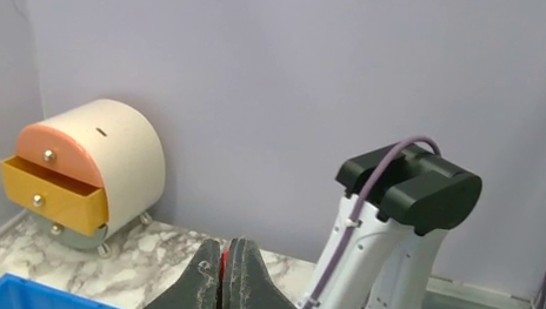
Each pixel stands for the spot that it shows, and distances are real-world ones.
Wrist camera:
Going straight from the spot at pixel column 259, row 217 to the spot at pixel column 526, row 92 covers 532 millimetres.
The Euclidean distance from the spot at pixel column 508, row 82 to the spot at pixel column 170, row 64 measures 571 millimetres.
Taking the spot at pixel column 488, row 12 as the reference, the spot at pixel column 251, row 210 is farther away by 286 millimetres.
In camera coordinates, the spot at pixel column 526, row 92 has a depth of 784 millimetres.
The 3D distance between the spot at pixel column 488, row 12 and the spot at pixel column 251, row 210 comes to 556 millimetres.
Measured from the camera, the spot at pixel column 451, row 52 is 790 millimetres away.
